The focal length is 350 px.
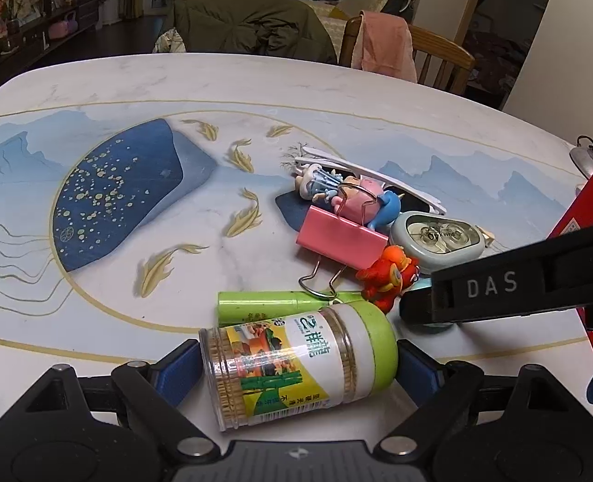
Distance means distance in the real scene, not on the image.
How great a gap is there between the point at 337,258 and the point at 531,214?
261 mm

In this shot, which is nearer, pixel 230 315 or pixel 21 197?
pixel 230 315

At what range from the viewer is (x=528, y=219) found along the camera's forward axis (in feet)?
1.005

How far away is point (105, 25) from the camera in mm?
3186

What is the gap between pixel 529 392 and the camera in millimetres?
67

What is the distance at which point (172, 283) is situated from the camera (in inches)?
7.51

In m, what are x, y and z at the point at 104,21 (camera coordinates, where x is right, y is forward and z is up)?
(-2.350, 3.162, 2.758)

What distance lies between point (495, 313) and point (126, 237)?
20.9cm

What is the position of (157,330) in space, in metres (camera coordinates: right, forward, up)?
(-0.074, 0.169, -0.046)

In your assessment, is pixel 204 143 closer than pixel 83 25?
Yes

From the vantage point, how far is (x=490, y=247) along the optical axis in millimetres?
260

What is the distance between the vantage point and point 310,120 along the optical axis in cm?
35.1

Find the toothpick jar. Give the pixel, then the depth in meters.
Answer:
[297, 365], 0.120 meters

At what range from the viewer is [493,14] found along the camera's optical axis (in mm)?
3440

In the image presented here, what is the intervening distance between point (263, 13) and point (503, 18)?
14.283 feet

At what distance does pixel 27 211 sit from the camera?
0.209 meters

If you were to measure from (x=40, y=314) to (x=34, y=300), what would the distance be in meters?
0.013

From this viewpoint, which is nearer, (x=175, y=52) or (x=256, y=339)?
(x=256, y=339)
